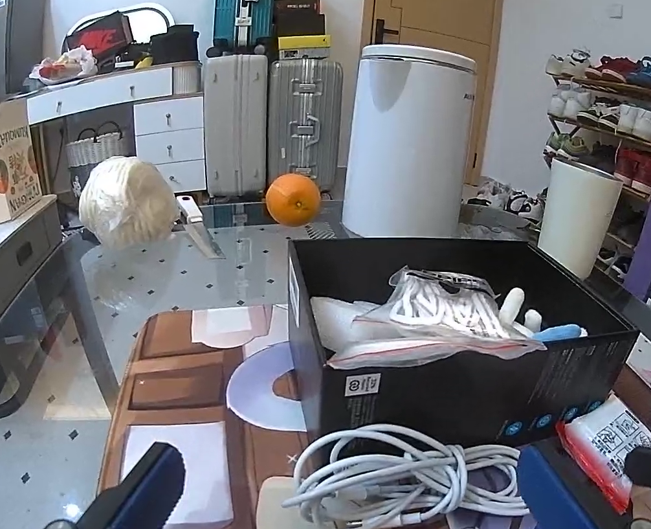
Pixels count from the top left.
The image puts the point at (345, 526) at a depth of 0.5 ft.
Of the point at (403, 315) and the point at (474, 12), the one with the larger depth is the point at (474, 12).
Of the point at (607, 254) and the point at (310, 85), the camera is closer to the point at (607, 254).
